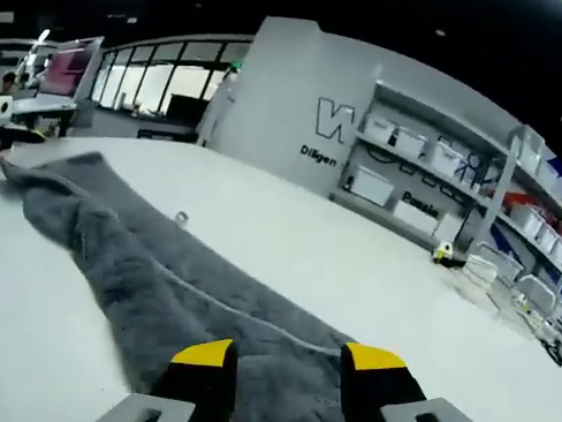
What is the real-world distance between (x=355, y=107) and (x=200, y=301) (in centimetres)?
284.7

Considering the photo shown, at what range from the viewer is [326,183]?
9.231 feet

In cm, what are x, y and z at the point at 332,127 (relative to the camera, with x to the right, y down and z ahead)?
(59.0, -98.2, 269.5)

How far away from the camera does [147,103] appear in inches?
171.56

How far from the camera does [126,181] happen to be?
44.3cm

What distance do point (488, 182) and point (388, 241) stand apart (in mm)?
2417

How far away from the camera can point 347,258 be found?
1.627 feet

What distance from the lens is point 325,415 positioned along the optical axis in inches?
5.49

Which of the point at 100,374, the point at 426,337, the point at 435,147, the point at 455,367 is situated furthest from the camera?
the point at 435,147

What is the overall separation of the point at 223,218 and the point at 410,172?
8.363 feet

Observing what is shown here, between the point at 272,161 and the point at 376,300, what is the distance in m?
2.73

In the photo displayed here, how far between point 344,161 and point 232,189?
2.24 m

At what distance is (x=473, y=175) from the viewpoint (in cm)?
216.2

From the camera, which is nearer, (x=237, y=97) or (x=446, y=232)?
(x=446, y=232)

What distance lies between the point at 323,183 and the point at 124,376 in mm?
2811

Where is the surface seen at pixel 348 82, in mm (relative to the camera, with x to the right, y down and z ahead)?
(785, -1546, 2548)

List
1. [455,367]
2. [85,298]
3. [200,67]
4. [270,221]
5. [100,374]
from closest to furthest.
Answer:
[100,374] → [85,298] → [455,367] → [270,221] → [200,67]

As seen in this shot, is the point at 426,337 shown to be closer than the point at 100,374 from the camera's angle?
No

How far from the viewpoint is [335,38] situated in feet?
8.12

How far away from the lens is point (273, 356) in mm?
182

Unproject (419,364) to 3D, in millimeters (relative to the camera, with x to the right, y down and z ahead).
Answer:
(180, 193, 230)

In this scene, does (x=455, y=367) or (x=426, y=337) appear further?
(x=426, y=337)

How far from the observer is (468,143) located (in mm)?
2053
